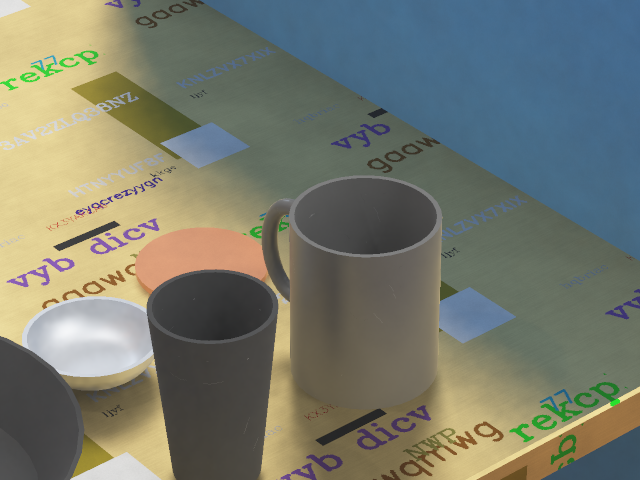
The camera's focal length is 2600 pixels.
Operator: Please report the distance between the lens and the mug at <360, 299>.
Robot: From the viewpoint of this photo, the mug at <360, 299> is 1.49 m away.
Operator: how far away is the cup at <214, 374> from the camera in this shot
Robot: The cup at <214, 374> is at a depth of 1.41 m.
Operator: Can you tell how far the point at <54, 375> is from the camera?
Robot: The scene depth at the point at <54, 375> is 1.48 m.
